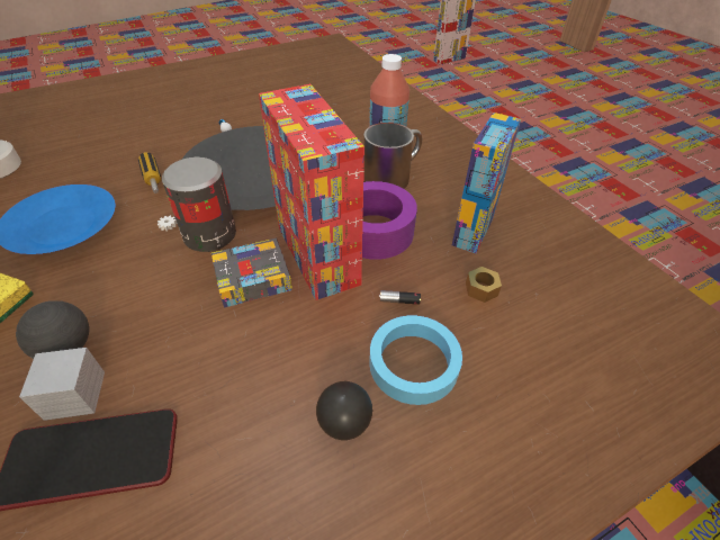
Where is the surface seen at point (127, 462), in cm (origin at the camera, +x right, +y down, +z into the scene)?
(-21.7, 18.1, 43.0)

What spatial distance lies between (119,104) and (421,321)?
79.7cm

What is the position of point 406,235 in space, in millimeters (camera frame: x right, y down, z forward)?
(64, -47, 627)

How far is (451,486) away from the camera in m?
0.427

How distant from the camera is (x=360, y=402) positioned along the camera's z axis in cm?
43.0

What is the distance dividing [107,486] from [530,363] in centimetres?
44.3

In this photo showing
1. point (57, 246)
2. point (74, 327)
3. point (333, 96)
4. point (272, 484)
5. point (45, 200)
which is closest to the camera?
point (272, 484)

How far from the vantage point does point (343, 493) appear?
42.2cm

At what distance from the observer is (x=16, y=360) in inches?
20.27

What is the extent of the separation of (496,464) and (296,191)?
342 millimetres

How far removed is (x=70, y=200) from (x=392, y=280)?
0.509 m

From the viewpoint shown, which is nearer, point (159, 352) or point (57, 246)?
point (159, 352)

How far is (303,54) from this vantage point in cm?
112.3

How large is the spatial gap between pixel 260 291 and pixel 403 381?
21.4 centimetres

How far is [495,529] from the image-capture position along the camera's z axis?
40.3 cm

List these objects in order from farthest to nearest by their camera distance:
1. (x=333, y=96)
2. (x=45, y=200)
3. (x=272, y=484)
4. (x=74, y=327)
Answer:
1. (x=333, y=96)
2. (x=45, y=200)
3. (x=74, y=327)
4. (x=272, y=484)

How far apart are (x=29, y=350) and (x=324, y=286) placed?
0.318 m

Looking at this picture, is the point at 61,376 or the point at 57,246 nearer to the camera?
the point at 61,376

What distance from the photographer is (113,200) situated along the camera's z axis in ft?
2.252

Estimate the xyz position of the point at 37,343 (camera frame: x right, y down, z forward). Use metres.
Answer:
(-0.330, 0.075, 0.471)

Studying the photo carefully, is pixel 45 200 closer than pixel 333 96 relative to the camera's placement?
Yes

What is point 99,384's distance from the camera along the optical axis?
1.608 ft

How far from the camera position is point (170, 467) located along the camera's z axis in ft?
1.411
